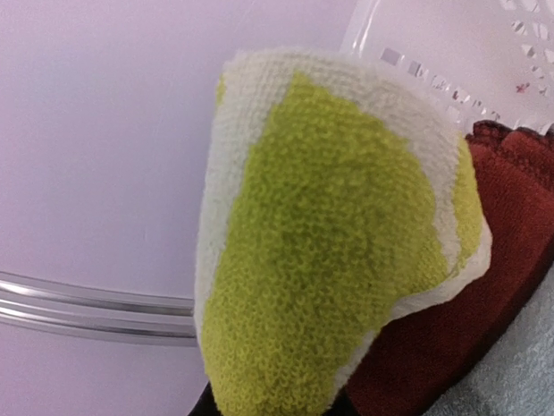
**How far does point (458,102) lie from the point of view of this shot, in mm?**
122 mm

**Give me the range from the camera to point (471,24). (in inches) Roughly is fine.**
4 in

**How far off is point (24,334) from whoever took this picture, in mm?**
174 mm

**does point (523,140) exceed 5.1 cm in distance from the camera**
yep

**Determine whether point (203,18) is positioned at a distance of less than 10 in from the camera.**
yep

